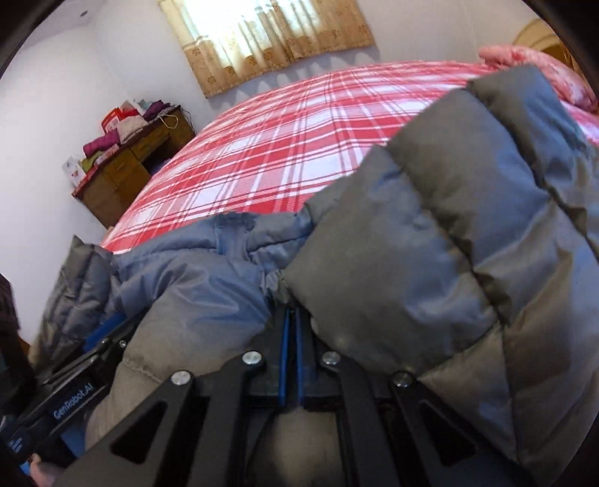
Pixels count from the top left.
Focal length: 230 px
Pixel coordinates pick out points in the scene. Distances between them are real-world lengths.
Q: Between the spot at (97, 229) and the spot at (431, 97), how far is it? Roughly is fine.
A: 88 in
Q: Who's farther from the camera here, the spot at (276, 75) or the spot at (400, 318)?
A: The spot at (276, 75)
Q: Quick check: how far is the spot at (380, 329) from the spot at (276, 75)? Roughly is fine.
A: 85 in
